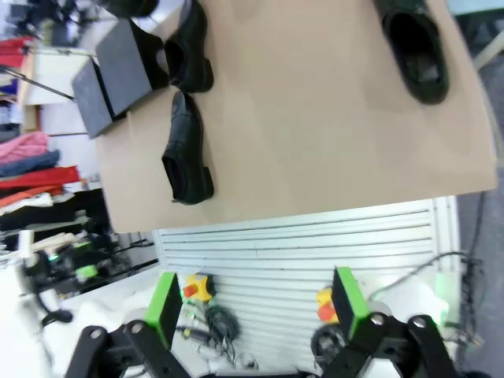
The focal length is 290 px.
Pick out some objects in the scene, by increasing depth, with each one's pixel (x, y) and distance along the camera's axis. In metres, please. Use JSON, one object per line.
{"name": "black leather shoe", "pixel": [413, 36], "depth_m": 0.323}
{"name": "black leather shoe", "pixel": [190, 71], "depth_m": 0.559}
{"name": "black leather shoe", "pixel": [190, 182], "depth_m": 0.614}
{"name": "blue folded cloth", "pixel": [48, 160], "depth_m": 1.703}
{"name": "pink folded cloth", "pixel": [35, 143], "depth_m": 1.750}
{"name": "red folded cloth", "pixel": [57, 176], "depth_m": 1.766}

